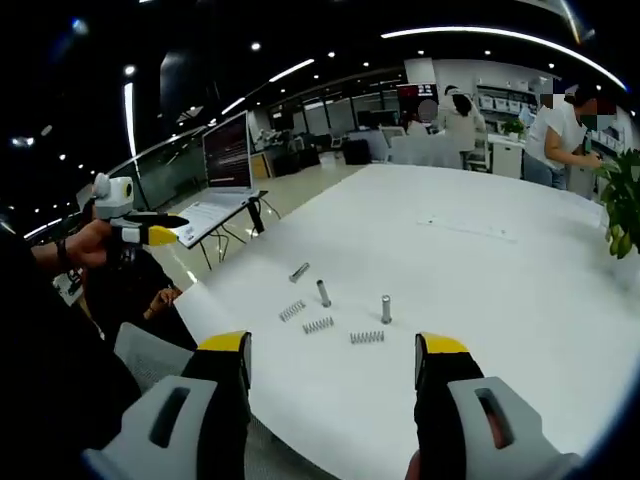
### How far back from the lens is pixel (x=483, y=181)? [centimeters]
~72.0 cm.

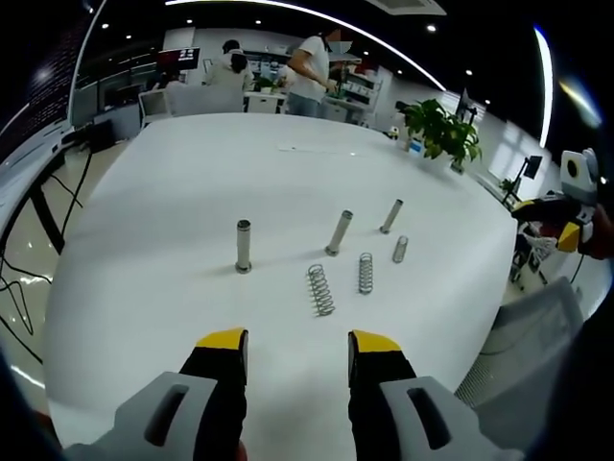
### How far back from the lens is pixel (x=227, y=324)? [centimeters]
~15.5 cm.

